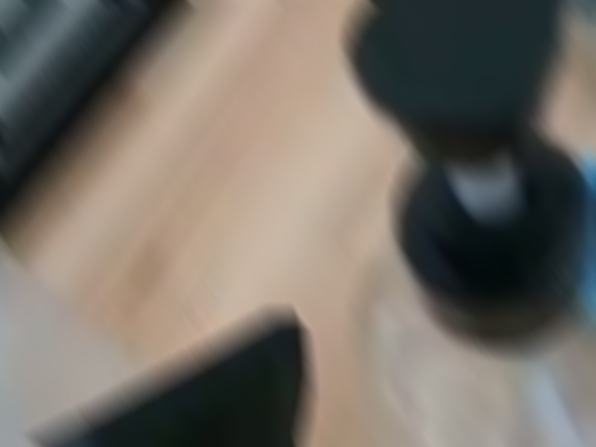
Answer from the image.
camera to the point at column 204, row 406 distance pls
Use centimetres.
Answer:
Approximately 8.2 centimeters
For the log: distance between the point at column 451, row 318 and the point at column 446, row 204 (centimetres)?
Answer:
Approximately 1.8 centimeters
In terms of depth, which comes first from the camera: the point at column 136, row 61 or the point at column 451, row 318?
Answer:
The point at column 451, row 318
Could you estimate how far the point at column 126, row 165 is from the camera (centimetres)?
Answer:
Approximately 36.4 centimeters
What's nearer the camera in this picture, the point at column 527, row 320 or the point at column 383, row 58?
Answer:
The point at column 383, row 58
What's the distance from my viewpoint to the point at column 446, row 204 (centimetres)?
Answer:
Approximately 11.4 centimeters
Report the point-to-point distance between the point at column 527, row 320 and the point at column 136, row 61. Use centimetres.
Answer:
Approximately 29.9 centimeters
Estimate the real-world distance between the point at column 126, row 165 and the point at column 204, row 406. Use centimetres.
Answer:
Approximately 29.1 centimeters
